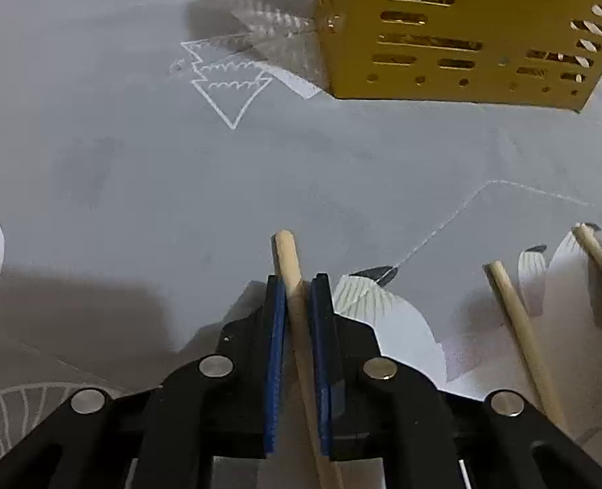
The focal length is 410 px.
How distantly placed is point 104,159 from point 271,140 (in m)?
0.07

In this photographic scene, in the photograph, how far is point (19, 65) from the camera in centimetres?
16.8

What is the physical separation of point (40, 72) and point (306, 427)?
20.1cm

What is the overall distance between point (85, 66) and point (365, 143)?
5.56 inches

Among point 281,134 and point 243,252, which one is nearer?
point 243,252

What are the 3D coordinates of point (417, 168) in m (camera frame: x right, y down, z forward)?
(0.046, -0.029, 0.156)

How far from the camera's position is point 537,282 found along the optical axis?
0.444 feet

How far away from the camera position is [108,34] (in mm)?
182

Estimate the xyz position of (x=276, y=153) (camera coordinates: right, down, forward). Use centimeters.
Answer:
(-0.9, -3.4, 15.4)

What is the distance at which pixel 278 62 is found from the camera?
17.8 cm

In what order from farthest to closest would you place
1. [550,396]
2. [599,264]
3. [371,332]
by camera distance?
1. [599,264]
2. [550,396]
3. [371,332]

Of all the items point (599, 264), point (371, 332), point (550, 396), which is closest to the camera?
point (371, 332)

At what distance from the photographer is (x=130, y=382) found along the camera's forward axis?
0.11 meters

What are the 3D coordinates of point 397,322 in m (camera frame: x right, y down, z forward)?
(0.030, 0.025, 0.127)

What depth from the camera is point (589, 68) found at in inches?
6.35

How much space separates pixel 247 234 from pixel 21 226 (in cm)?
8.7

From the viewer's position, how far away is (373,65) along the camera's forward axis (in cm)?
15.9

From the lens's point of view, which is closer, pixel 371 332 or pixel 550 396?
pixel 371 332

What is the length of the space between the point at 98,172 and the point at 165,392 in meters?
0.11

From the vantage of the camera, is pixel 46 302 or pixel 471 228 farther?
pixel 471 228

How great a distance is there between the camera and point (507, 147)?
16.6 centimetres

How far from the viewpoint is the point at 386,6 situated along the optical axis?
13.4 cm

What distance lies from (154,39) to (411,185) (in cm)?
14.5
